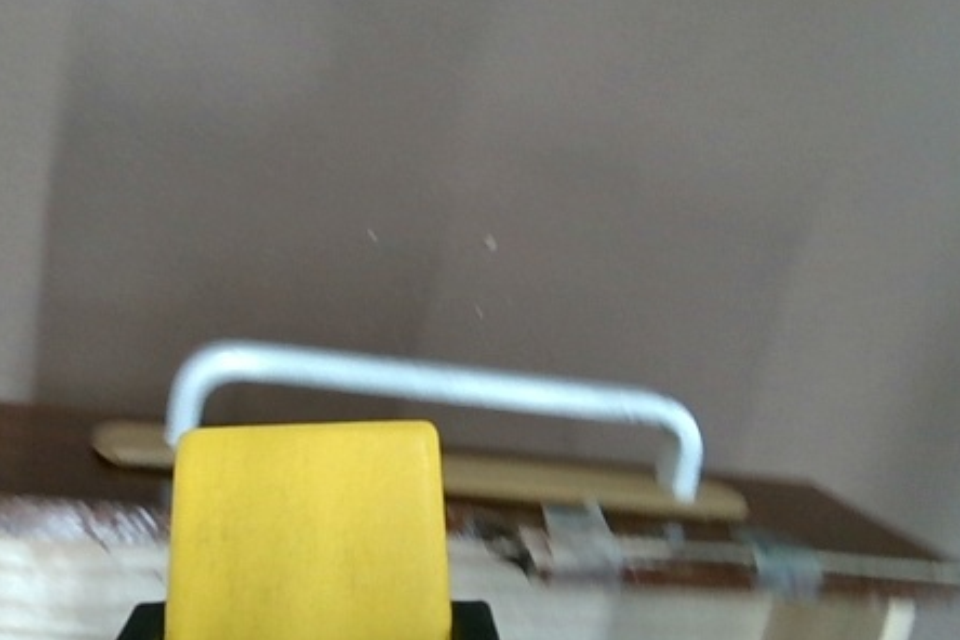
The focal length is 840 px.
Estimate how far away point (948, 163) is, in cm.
41.1
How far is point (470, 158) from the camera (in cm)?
37.4
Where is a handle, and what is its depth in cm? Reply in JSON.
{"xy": [219, 364], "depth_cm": 23.7}
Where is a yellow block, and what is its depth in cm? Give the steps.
Location: (310, 597)
Edges: (170, 575), (447, 567)
Size in the image = sqrt((447 - 170)**2 + (575 - 567)**2) = 277 px
Actual size ~ 4.7 cm
Distance from the camera = focal length * actual size / size in the image = 840 * 4.7 / 277 = 14.3 cm
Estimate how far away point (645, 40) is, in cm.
37.1
